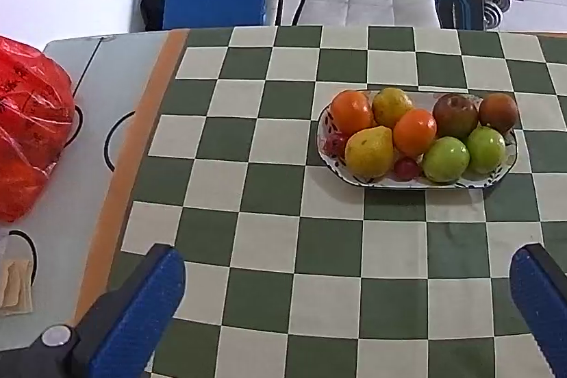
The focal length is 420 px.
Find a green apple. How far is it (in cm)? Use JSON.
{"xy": [487, 145], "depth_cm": 51.7}
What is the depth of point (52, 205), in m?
0.519
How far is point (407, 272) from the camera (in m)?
0.477
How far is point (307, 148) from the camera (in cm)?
57.9
